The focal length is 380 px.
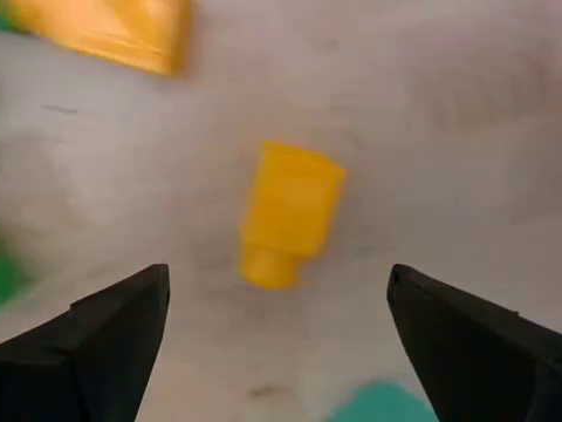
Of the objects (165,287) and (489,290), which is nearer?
(165,287)

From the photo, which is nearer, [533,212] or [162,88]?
[162,88]

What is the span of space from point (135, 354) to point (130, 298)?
0.041 feet

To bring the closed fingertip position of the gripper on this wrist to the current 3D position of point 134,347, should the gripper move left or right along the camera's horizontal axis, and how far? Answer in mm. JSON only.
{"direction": "left", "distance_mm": 31}

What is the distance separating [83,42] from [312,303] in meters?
0.158

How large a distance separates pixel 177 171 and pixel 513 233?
0.561 feet

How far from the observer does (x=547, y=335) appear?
0.071m

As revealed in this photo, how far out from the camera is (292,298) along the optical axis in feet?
0.658

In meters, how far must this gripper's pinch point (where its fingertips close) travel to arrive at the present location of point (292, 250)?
0.049

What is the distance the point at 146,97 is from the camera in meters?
0.161

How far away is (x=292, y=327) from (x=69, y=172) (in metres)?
0.137

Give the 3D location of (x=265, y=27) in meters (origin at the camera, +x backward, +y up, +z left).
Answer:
(-0.159, 0.077, 0.007)

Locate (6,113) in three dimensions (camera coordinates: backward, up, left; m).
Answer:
(-0.156, 0.043, 0.122)

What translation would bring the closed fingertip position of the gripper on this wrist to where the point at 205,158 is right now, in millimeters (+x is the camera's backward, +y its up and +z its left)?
(-63, 43, 35)

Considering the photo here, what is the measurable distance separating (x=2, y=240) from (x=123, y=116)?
0.291ft

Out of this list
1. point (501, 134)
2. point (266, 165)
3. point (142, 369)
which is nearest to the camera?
point (142, 369)

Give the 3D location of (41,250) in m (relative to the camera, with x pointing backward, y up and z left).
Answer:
(-0.177, -0.020, 0.119)

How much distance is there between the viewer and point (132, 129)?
0.541 feet

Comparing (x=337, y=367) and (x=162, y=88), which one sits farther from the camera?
(x=337, y=367)

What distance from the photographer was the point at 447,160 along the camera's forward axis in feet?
0.610

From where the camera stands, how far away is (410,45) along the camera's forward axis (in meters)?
0.168

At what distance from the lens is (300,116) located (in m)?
0.171

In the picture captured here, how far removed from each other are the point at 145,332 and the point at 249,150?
10.7 centimetres

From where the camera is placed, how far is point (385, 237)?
7.69 inches

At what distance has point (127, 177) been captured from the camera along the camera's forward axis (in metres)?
0.171

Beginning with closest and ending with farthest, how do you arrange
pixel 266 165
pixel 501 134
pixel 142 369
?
pixel 142 369
pixel 266 165
pixel 501 134

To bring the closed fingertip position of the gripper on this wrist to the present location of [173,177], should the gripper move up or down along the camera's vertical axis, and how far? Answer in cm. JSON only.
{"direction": "up", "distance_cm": 3.5}
